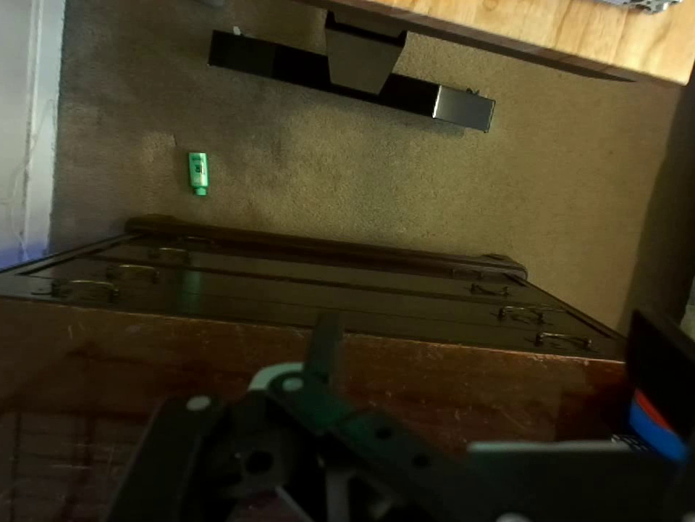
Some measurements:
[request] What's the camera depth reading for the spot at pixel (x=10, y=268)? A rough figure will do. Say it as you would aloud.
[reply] seventy centimetres
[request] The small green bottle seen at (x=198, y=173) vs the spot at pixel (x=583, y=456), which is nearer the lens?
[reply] the spot at pixel (x=583, y=456)
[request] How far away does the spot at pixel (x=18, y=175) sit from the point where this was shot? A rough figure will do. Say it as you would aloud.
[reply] one hundred sixteen centimetres
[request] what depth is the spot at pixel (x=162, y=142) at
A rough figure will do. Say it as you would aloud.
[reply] one hundred twenty-six centimetres
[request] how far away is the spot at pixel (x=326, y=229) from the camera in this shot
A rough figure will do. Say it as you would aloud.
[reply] one hundred twenty-nine centimetres
